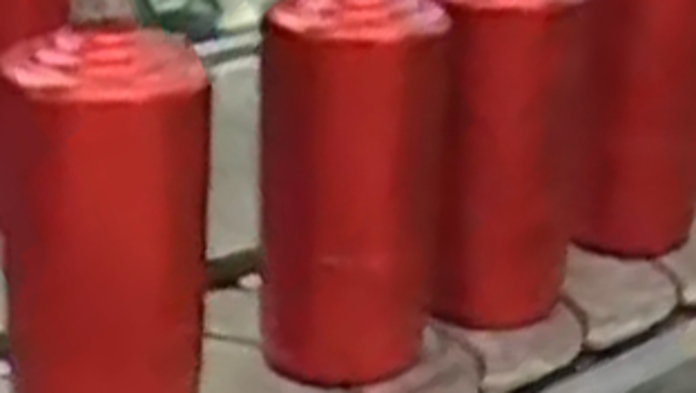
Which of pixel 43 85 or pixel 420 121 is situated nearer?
pixel 43 85

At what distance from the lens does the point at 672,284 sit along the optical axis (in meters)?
0.887

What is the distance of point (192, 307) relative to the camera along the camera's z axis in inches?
27.38

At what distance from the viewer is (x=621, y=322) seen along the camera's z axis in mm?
855

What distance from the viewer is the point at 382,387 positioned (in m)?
0.775

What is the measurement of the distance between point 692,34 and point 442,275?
227mm

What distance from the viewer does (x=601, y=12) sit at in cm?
84.4

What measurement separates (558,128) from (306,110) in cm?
15.5

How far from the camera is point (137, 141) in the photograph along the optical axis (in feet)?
2.157

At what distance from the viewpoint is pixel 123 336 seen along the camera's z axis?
2.249 ft

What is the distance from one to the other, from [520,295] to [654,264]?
102mm

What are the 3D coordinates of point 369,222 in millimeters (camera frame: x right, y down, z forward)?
(9, 11, 771)

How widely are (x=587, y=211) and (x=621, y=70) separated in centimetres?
7.5

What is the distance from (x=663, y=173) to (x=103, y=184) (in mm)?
372

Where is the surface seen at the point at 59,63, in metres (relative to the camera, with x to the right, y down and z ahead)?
(-0.110, -0.050, 0.668)

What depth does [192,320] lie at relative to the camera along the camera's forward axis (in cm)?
69.6

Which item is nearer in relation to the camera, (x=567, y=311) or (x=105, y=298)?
(x=105, y=298)

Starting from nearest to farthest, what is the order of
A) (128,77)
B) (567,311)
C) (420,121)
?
1. (128,77)
2. (420,121)
3. (567,311)

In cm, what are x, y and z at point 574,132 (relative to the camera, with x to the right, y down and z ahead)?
(11.1, -3.1, 85.3)

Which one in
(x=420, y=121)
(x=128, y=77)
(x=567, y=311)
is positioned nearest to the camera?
(x=128, y=77)

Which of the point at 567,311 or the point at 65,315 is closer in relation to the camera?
the point at 65,315

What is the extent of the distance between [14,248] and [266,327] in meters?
0.148

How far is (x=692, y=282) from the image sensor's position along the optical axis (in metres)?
0.897
